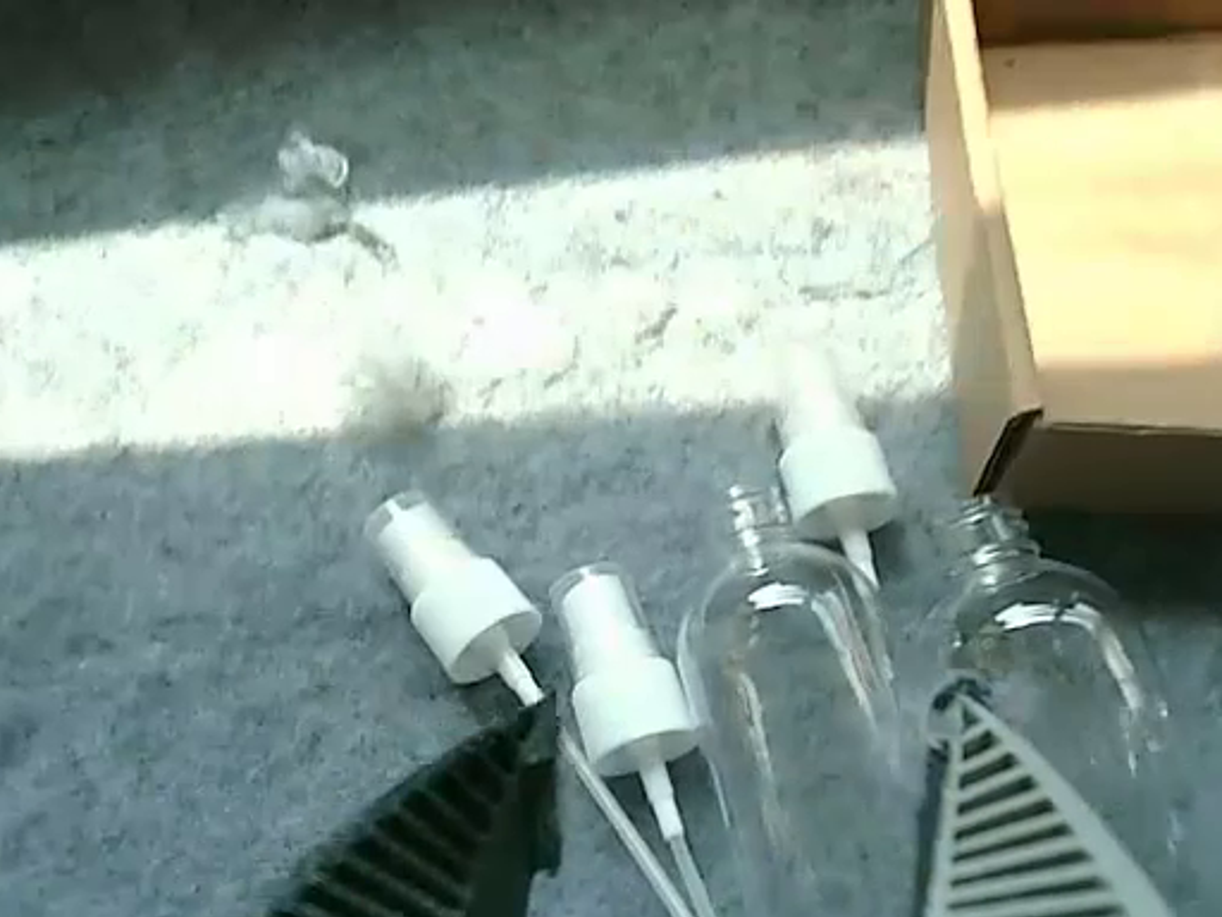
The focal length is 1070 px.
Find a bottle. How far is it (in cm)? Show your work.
Pixel: (781, 645)
Edges: (724, 808), (899, 769)
Span in the image = sqrt((899 - 724)^2 + (808 - 769)^2) = 179 px
Physical span ≈ 3.5 cm
Depth = focal length * physical span / span in the image = 1070 * 3.5 / 179 = 20.9 cm
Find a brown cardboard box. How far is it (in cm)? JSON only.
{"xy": [1149, 180], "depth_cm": 26.6}
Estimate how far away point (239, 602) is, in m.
0.242
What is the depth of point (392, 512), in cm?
22.9
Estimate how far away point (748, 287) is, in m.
0.266
